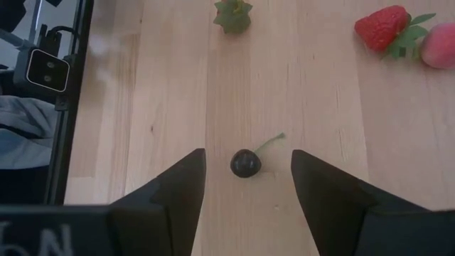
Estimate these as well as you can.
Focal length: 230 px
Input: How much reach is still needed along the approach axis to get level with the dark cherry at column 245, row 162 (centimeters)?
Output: 7.6
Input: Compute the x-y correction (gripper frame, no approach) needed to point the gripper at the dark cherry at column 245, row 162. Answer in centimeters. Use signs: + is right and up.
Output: 0.5, -4.0
